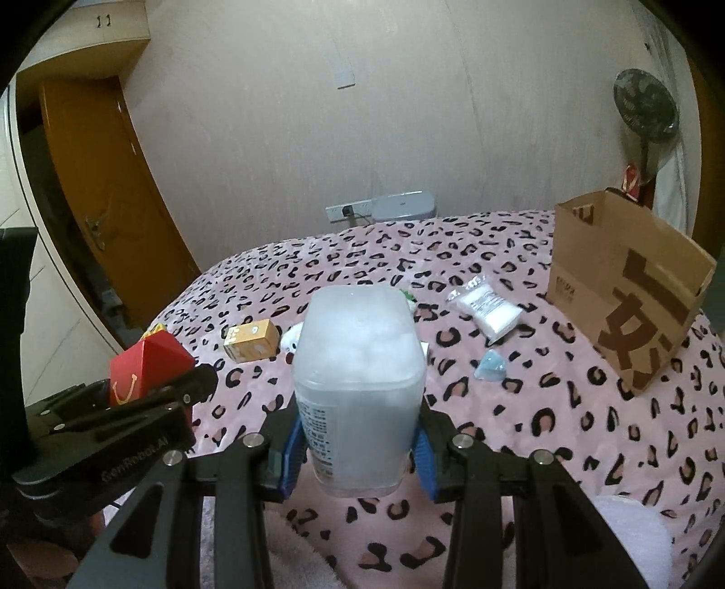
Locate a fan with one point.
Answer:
(646, 106)

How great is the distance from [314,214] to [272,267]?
2.699 ft

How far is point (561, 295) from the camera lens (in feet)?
1.104

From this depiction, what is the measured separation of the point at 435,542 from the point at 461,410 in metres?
0.151

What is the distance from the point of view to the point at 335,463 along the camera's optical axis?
3.71 inches

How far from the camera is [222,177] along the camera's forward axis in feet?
4.443

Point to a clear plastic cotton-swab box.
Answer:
(360, 384)

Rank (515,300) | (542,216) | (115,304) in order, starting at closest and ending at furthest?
(515,300) < (542,216) < (115,304)

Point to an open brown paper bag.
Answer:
(630, 290)

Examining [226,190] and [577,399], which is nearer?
[577,399]

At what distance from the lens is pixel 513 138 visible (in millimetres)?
938

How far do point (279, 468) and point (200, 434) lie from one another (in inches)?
15.17

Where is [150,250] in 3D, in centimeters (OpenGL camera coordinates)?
(-129.6, 39.7, -137.5)

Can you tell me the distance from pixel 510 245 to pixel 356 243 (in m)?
0.374

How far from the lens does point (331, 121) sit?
1080mm

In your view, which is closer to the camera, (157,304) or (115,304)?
(157,304)

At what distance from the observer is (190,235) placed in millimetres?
1678

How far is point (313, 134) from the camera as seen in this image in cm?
113.7

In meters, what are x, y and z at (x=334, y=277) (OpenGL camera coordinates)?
(-0.045, 0.075, -0.576)

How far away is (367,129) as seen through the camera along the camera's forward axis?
1083mm
